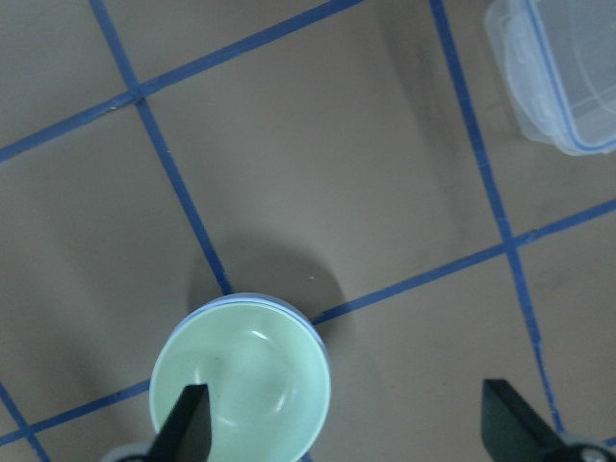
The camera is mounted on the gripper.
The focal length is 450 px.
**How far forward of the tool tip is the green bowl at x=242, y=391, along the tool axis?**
23 centimeters forward.

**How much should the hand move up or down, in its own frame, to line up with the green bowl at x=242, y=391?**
It's 11 centimeters down.

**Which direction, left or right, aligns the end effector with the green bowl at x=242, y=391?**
It's left for the green bowl at x=242, y=391.

